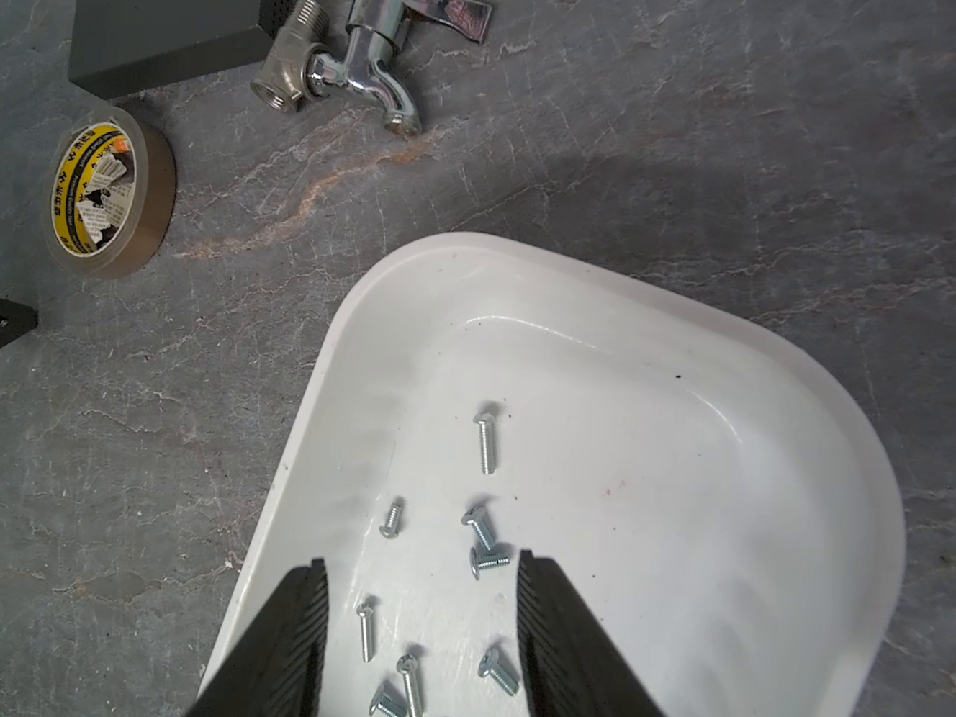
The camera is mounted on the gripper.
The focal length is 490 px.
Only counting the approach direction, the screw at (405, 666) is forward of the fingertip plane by 0.065 m.
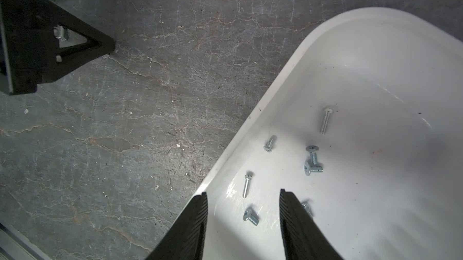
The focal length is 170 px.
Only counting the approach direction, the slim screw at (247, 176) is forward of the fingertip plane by 0.068 m.
